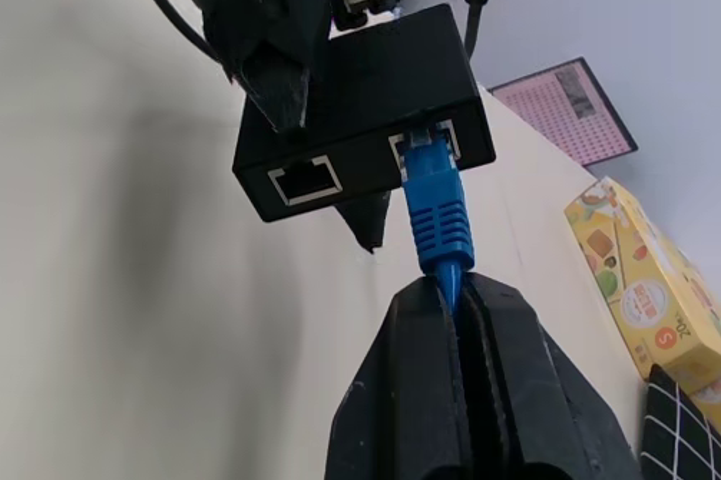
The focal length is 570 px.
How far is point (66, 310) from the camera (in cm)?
18.2
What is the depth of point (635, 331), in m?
0.499
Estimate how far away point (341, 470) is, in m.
0.062
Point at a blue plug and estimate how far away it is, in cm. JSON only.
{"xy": [435, 202], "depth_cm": 10.5}
